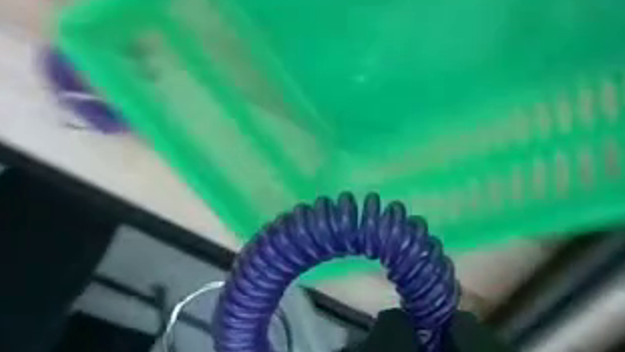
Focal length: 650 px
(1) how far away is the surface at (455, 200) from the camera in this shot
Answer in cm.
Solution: 21.1 centimetres.
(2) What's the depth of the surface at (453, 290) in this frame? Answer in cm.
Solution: 9.9 centimetres.
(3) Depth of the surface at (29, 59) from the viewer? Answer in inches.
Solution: 11.2 inches.
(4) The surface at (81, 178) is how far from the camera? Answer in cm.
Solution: 33.0 centimetres.
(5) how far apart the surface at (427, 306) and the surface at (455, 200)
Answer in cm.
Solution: 11.9 centimetres.
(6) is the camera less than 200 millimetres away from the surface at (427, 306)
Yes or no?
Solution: Yes.
